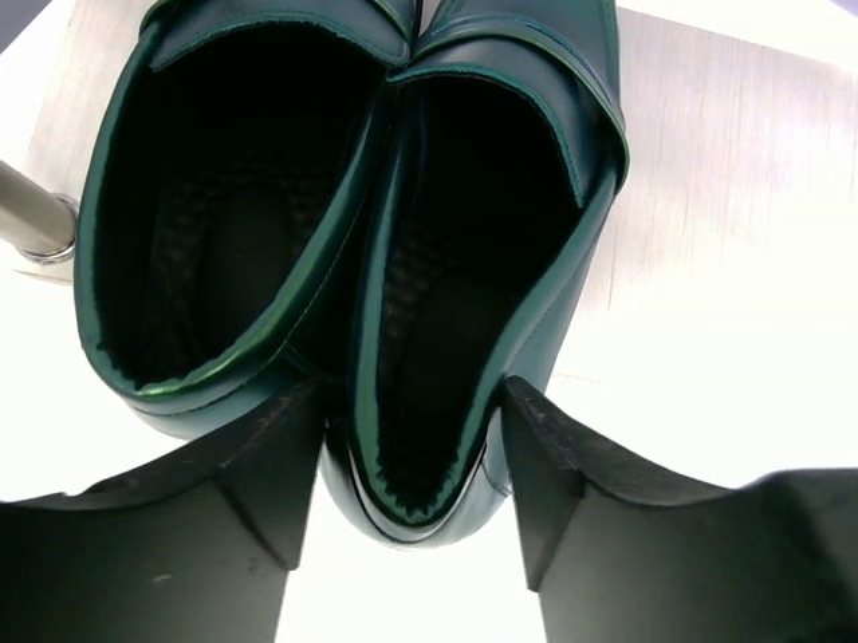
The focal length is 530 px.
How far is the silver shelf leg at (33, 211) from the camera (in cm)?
19.3
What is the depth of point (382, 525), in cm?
12.8
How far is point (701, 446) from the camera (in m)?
0.309
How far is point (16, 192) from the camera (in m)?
0.177
